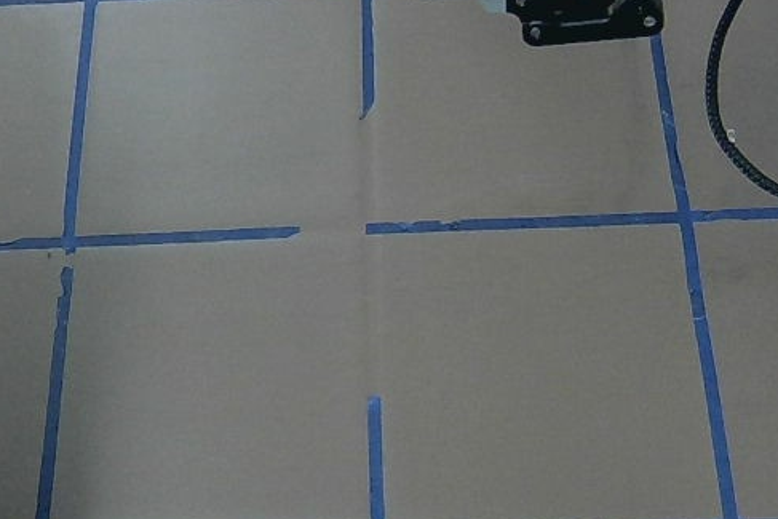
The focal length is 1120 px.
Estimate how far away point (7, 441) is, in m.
0.830
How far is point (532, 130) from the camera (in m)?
0.910
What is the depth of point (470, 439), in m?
0.808
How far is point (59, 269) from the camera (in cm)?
88.5
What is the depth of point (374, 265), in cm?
86.8
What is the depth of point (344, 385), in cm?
83.1
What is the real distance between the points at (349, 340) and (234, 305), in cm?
9.5
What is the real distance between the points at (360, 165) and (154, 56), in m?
0.210
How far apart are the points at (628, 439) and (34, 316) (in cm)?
45.9
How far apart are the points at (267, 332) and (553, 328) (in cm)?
21.7
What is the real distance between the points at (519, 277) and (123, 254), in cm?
31.2
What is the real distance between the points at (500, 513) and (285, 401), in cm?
17.6
